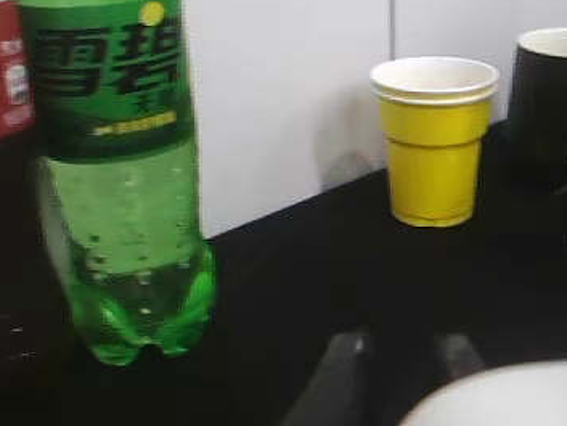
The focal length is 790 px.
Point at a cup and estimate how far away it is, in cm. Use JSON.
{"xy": [434, 98], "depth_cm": 40.9}
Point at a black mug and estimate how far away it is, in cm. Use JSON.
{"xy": [554, 61], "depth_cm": 46.7}
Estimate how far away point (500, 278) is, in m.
0.386
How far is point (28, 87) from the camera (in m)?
0.276
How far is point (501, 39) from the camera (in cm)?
59.2
